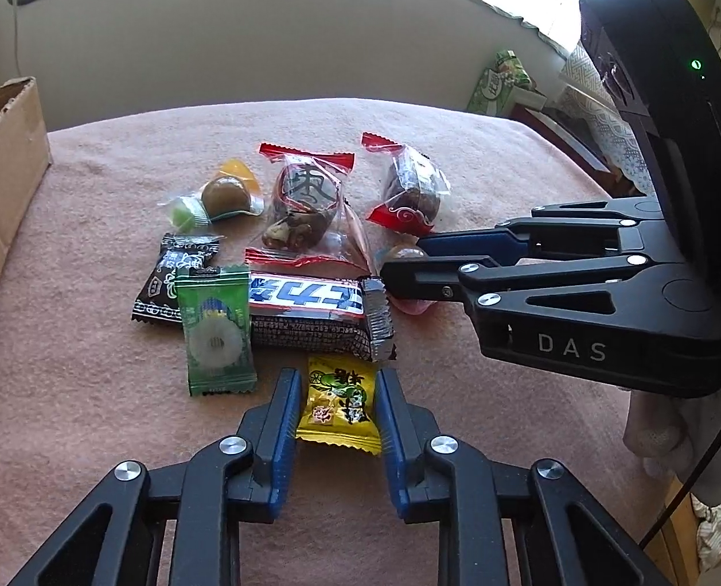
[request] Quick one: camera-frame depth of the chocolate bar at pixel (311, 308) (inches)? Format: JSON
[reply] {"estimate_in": 5.0}
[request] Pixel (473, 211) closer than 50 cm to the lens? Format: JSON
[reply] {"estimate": true}
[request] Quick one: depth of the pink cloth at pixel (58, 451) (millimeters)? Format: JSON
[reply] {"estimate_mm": 78}
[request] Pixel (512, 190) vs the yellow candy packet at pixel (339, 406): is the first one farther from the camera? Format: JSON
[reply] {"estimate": true}
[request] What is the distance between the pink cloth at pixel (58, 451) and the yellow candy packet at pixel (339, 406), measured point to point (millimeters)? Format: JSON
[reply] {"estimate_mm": 103}
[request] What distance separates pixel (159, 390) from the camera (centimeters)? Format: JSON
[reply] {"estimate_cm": 10.9}
